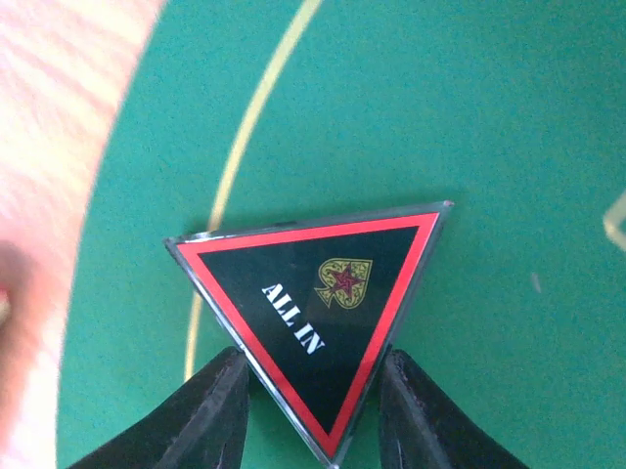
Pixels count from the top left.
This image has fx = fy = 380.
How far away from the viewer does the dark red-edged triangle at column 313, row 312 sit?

85 millimeters

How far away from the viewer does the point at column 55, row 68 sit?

108 millimeters

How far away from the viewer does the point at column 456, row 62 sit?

96 millimeters

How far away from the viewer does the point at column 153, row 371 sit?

100 millimeters

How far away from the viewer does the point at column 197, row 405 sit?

63 millimeters

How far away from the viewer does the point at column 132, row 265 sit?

102 millimeters

